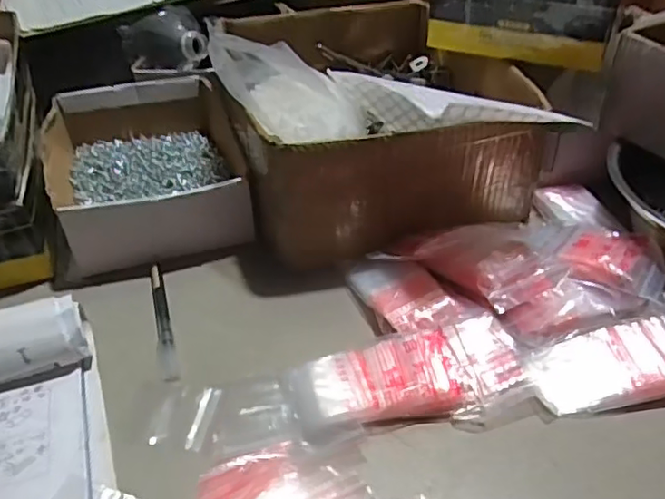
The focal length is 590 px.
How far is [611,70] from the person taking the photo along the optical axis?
0.552 metres

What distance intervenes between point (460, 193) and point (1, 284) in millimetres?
402

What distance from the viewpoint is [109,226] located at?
0.525 metres

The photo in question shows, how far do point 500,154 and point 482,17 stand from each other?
0.167m

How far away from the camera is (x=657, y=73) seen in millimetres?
511

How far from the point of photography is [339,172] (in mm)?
471

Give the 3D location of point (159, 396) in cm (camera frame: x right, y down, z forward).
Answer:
(-12.0, 10.2, 41.3)

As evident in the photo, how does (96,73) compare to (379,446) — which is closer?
(379,446)

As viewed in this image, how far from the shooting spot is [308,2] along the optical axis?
0.821 meters

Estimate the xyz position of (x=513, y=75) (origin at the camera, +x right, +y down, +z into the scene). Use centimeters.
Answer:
(17.5, -16.8, 57.1)

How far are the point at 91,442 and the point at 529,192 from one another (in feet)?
1.366

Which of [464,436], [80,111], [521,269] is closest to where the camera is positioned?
[464,436]

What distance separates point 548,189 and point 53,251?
475 millimetres

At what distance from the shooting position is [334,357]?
41.4 cm

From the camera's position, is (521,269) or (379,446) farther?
(521,269)

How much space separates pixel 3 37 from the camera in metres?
0.638

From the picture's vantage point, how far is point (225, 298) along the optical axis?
49.5cm

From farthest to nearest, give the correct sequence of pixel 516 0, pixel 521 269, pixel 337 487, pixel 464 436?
pixel 516 0 → pixel 521 269 → pixel 464 436 → pixel 337 487

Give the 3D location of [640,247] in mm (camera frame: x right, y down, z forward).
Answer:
(252, -2, 472)

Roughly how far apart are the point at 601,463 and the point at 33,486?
0.348 metres

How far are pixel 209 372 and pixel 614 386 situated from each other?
28.7 cm

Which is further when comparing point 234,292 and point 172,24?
point 172,24

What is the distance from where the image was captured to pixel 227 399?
41.0cm
